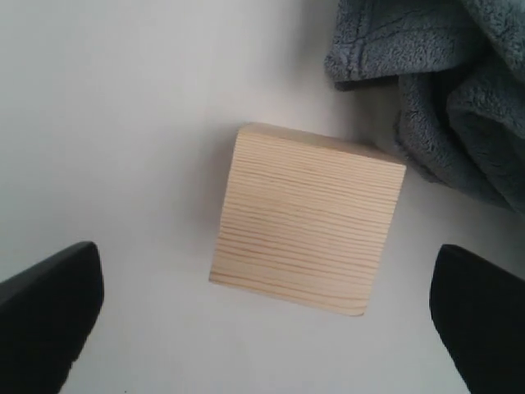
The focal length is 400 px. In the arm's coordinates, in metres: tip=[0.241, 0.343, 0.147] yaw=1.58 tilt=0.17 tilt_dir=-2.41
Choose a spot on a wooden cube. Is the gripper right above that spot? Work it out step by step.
Wooden cube: pixel (308, 217)
Going straight down, the gripper lands at: (279, 217)
Offset right in the image ≈ 0.013 m
Offset up in the image ≈ 0.001 m
Image right, in the arm's axes = (cos(yaw), sin(yaw)) = (cos(1.58), sin(1.58)) = (-0.009, 1.000)
Image up, in the arm's axes = (-sin(yaw), cos(yaw)) = (-1.000, -0.009)
Move = offset right × image right + offset up × image up = 0.013 × (-0.009, 1.000) + 0.001 × (-1.000, -0.009) = (-0.001, 0.013) m
Target = tip + move = (0.241, 0.343) + (-0.001, 0.013) = (0.240, 0.356) m
Length of the move = √((-0.001)² + 0.013²) = 0.013 m
Lined up (within 0.02 m)? 0.013 < 0.02, so yes
